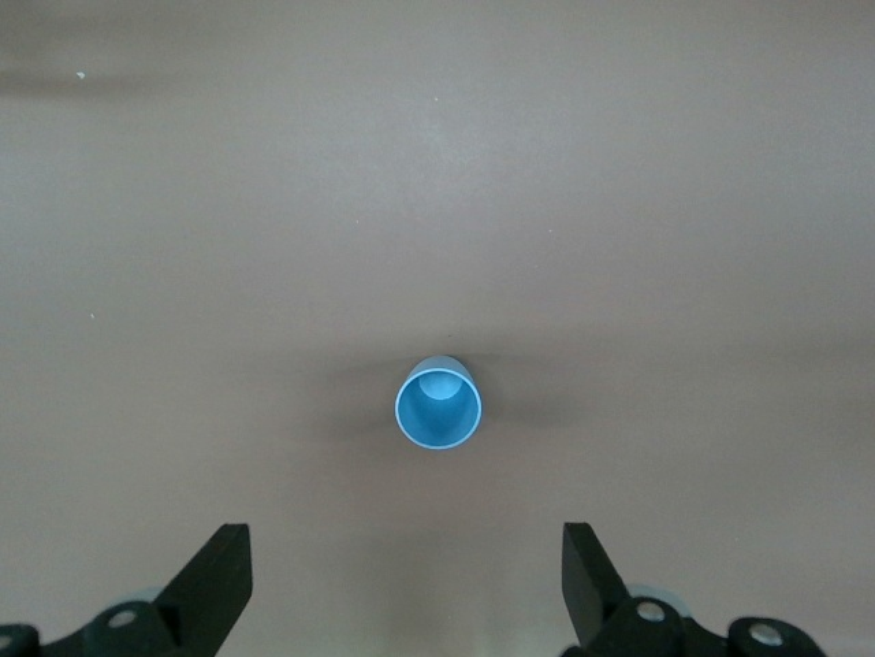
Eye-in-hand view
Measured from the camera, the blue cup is 578 millimetres away.
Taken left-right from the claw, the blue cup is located 7 millimetres right.
